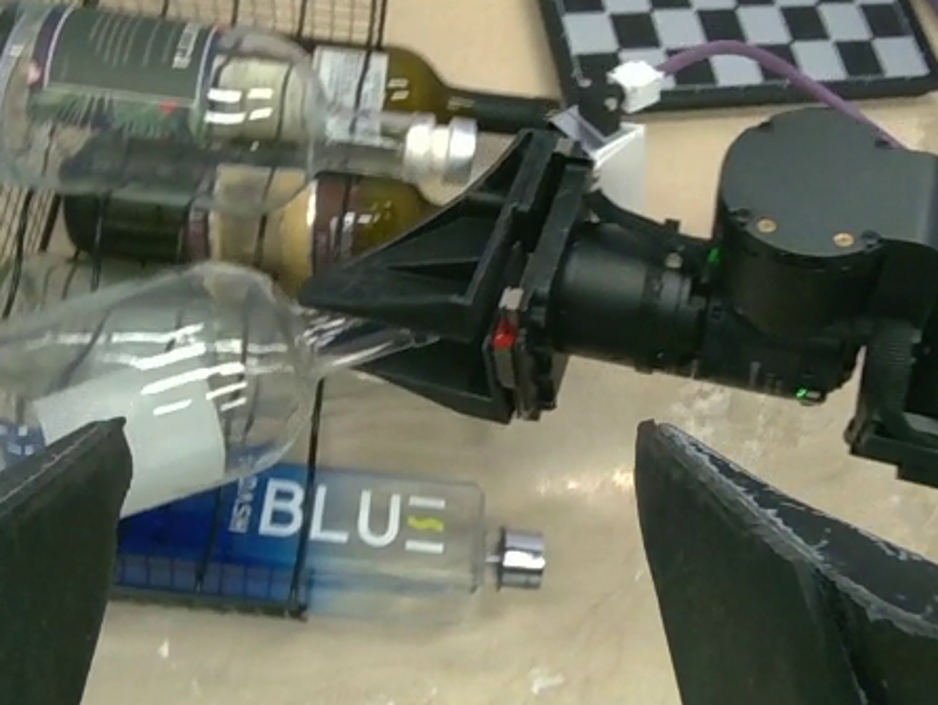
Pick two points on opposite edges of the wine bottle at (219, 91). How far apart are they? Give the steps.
Actual size ≈ 8.5 cm
Opposite edges: (205, 207), (228, 27)
Apparent size = √((228 - 205)² + (207 - 27)²) = 181 px
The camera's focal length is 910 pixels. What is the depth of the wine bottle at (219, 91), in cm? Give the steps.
Depth = focal length · actual size / apparent size = 910 · 8.5 / 181 = 42.7 cm
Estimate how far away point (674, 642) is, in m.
0.126
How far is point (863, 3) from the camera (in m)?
0.725
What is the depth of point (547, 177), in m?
0.369
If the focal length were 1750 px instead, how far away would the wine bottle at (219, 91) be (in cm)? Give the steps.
Depth = focal length · actual size / apparent size = 1750 · 8.5 / 181 = 82.2 cm
